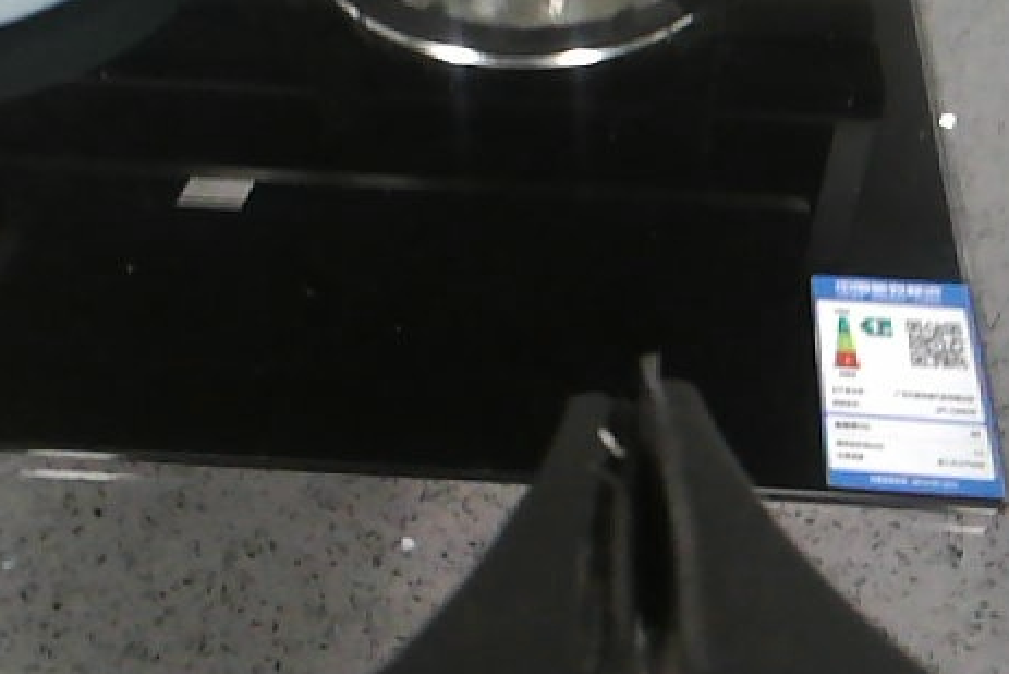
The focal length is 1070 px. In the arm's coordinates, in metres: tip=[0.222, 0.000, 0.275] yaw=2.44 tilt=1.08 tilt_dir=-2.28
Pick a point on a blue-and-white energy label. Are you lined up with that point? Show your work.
Blue-and-white energy label: at (905, 384)
Going straight down, the gripper lands: below the image
Gap right in the image ≈ 0.077 m
Gap up in the image ≈ 0.101 m
Image right, in the arm's axes = (cos(yaw), sin(yaw)) = (cos(2.44), sin(2.44)) = (-0.764, 0.645)
Image up, in the arm's axes = (-sin(yaw), cos(yaw)) = (-0.645, -0.764)
Move = gap right * image right + gap up * image up = 0.077 * (-0.764, 0.645) + 0.101 * (-0.645, -0.764) = (-0.124, -0.027) m
New position = tip + move = (0.222, 0.000) + (-0.124, -0.027) = (0.098, -0.027) m
Distance to move = sqrt((-0.124)^2 + (-0.027)^2) = 0.127 m
Lined up (within 0.02 m)? 0.127 >= 0.02, so no
